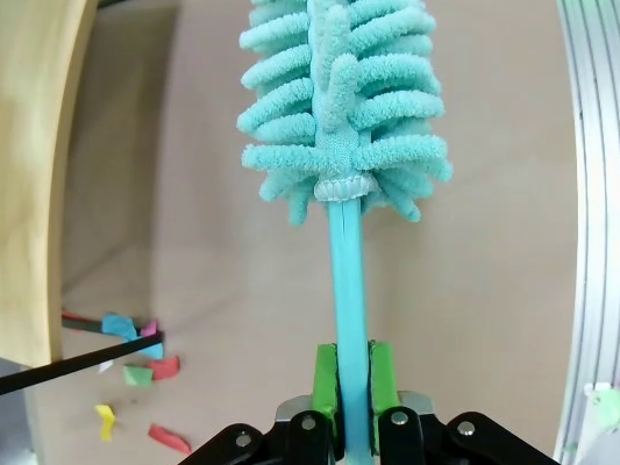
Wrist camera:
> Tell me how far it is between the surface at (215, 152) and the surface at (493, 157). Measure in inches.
That's roughly 10.2 in.
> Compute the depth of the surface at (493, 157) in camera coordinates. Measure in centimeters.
Roughly 34.7 cm.
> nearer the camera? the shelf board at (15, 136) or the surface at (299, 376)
It's the shelf board at (15, 136).
